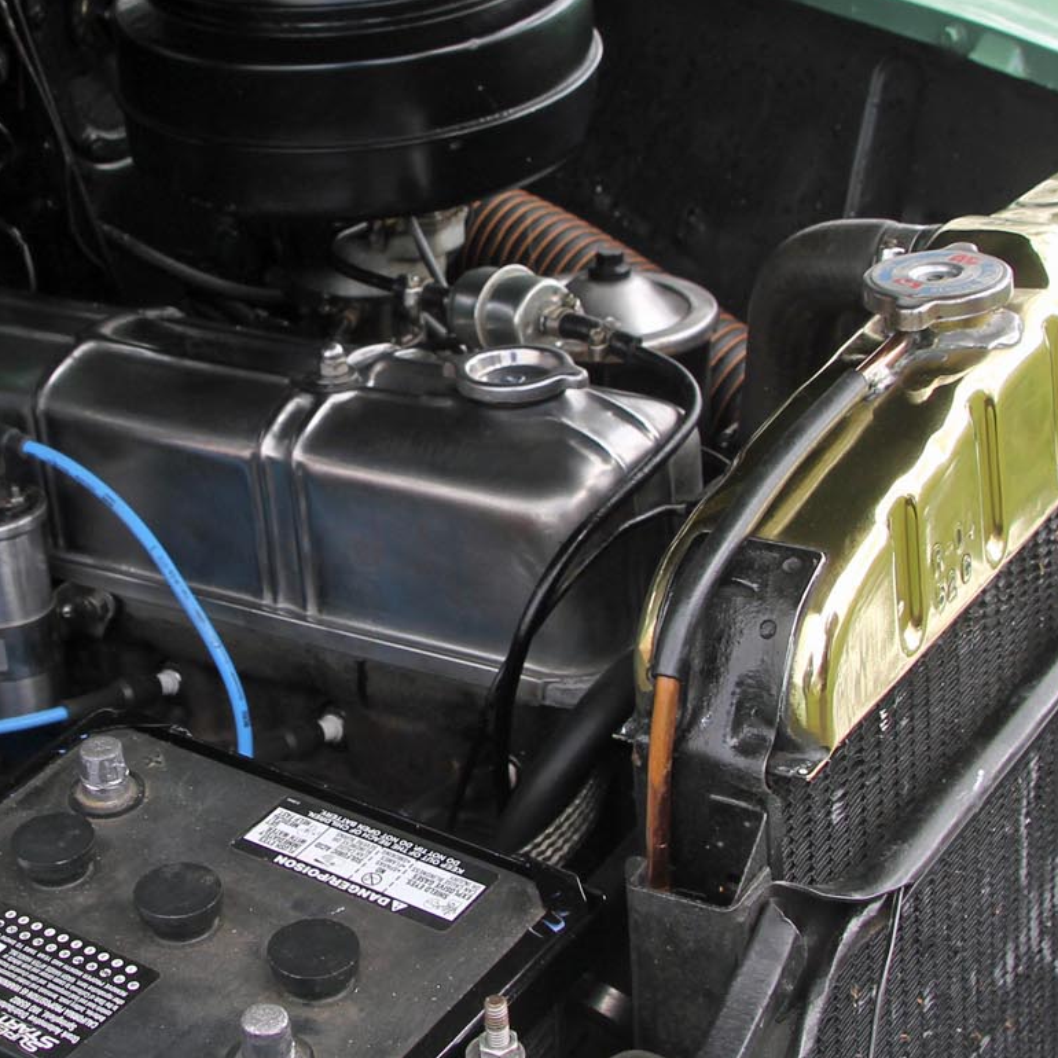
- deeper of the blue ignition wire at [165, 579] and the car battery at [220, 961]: blue ignition wire
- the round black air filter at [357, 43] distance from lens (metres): 1.48
